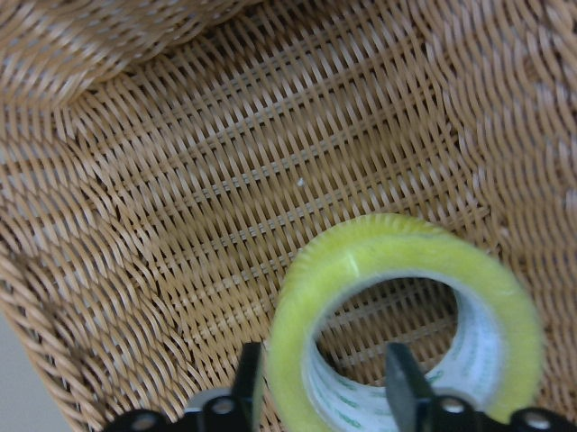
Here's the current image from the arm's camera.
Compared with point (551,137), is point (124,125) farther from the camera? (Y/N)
Y.

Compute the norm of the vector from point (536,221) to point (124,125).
8.6 inches.

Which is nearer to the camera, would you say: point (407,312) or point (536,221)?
Point (536,221).

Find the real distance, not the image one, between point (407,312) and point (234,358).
4.2 inches.

